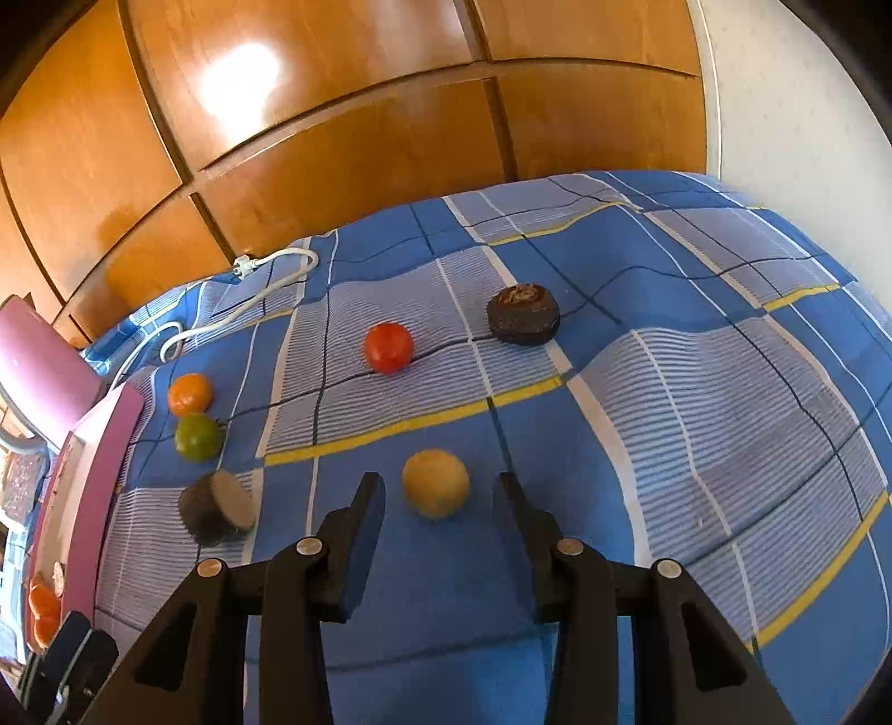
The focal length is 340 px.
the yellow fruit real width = 2.6 cm
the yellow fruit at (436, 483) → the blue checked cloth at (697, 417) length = 11.9 cm
